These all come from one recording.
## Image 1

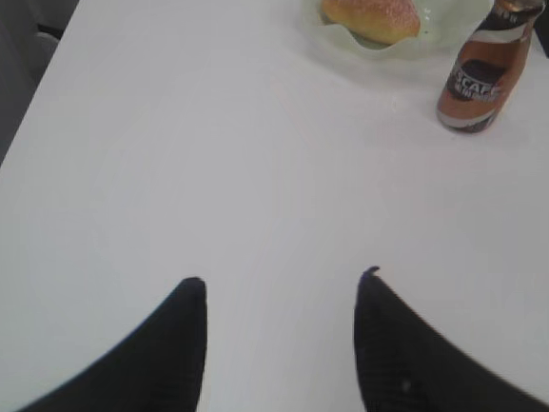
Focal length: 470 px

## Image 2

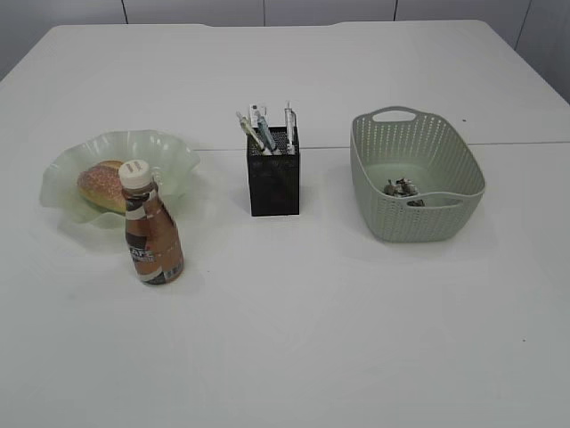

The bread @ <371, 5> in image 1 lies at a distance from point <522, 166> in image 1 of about nine inches.
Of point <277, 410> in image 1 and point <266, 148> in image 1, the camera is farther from point <266, 148> in image 1.
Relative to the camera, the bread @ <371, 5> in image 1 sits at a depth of nineteen inches.
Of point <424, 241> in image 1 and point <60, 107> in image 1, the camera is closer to point <424, 241> in image 1.
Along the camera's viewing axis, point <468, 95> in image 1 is sixteen inches out.
